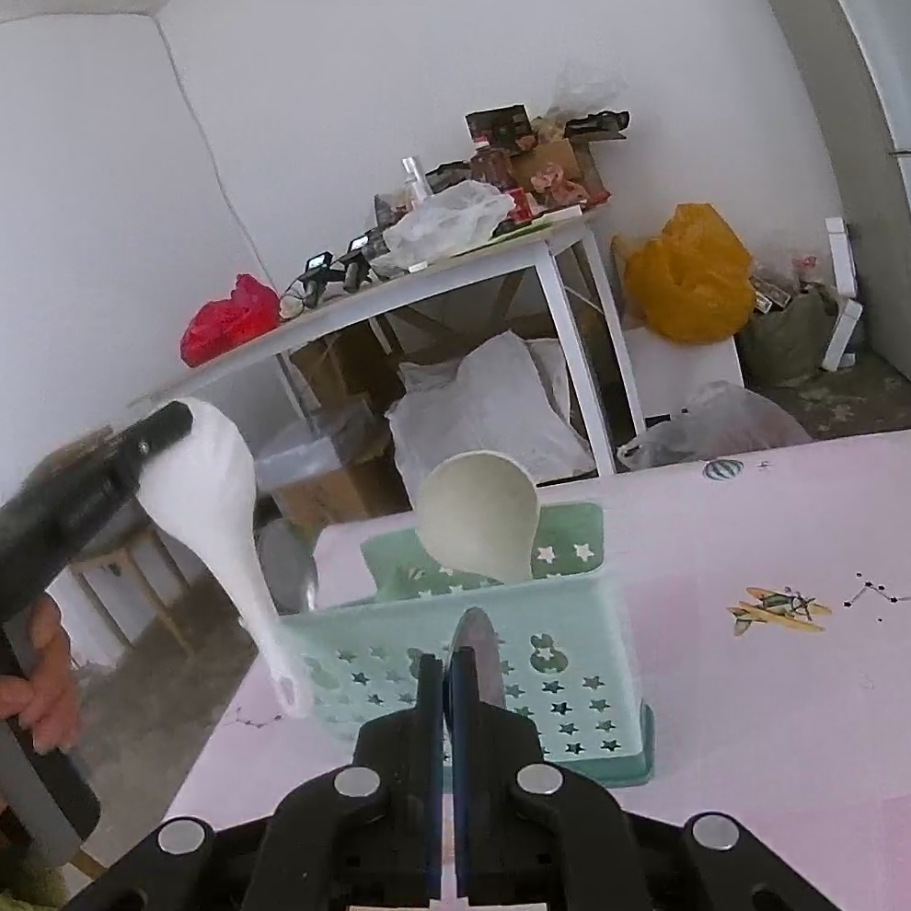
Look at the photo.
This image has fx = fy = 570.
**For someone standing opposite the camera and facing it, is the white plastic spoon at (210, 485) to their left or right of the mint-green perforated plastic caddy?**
right

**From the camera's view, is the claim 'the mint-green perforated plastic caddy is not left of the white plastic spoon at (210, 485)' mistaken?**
no

